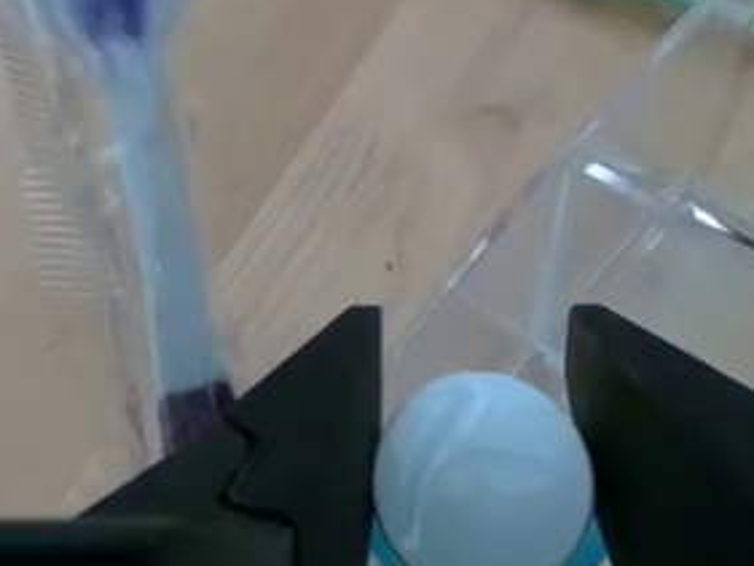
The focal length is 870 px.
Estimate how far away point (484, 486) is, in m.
0.081
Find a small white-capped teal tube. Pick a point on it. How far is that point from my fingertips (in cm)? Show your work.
Where the fingertips would meet: pixel (471, 334), depth ≈ 11.0 cm
Small white-capped teal tube: pixel (489, 478), depth ≈ 8.1 cm
Forward = object depth - fingertip depth = 8.1 - 11.0 = -2.9 cm
Right of the fingertips ≈ -0.1 cm
Down from the fingertips ≈ 0.9 cm
Straight-line distance = sqrt(forward^2 + right^2 + down^2) = sqrt((-2.9)^2 + (-0.1)^2 + 0.9^2) = 3.0 cm
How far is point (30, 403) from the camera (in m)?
0.193
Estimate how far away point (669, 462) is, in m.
0.076
